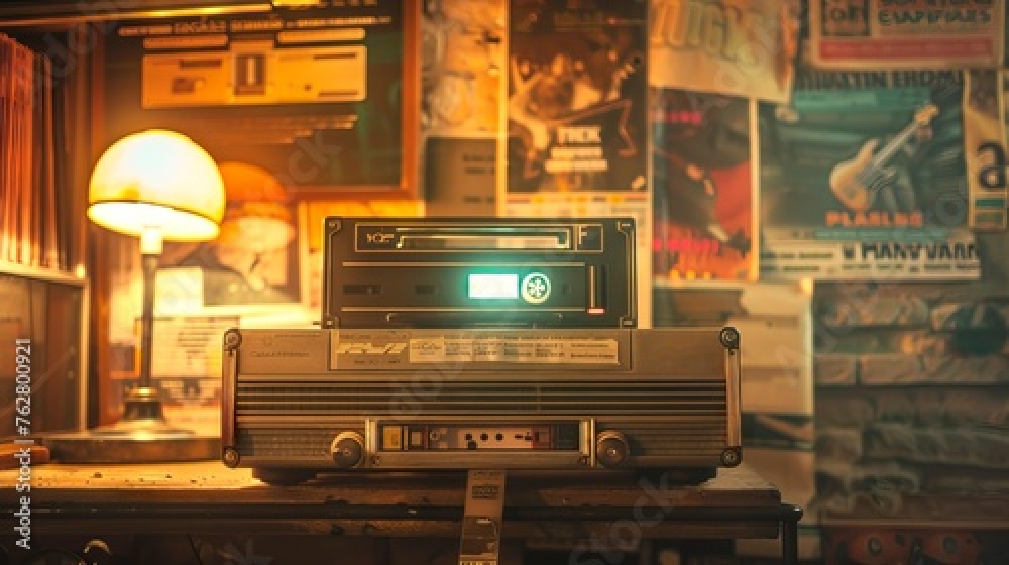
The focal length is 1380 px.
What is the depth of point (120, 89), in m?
1.960
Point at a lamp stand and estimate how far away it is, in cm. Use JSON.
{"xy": [138, 406], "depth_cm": 171.7}
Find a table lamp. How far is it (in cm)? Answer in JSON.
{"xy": [154, 214], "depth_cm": 175.6}
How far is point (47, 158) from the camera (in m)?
1.842
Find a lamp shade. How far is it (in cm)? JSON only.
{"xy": [158, 188], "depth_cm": 166.9}
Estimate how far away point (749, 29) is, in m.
1.912
